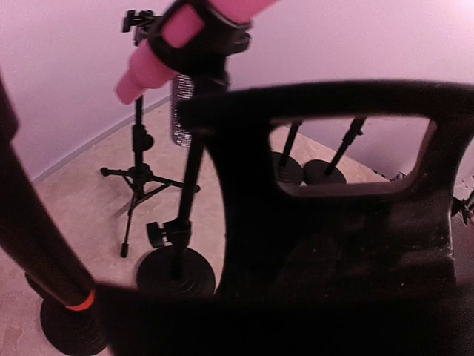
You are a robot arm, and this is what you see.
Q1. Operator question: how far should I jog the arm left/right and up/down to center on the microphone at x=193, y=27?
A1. 2.3cm left and 10.4cm up should do it.

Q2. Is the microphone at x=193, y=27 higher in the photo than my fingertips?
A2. Yes.

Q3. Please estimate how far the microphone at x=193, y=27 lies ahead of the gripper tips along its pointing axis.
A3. 7.2cm from the fingertips.

